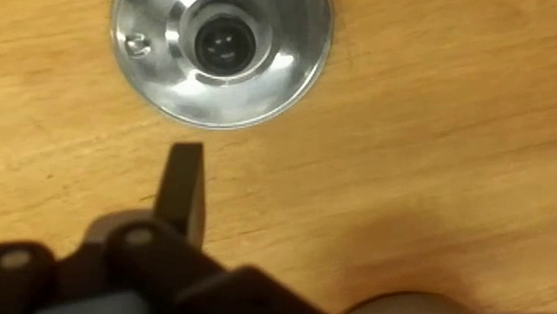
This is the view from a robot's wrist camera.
**Question:** Q: distance between the kettle near (405, 307) and pixel (369, 134)?
**Answer:** 3.8 inches

**Question:** How far is the kettle near (405, 307) from me, looking through this camera?
**Answer:** 14.3 inches

**Question:** Find the depth of pixel (501, 109).
**Answer:** 13.2 inches

**Question:** How much is the distance from pixel (501, 109) to pixel (262, 239)?
**Answer:** 5.3 inches

**Question:** I'm checking: pixel (547, 227) further than 8 inches from the camera? Write 1 for yes and 0 for no.
**Answer:** 1

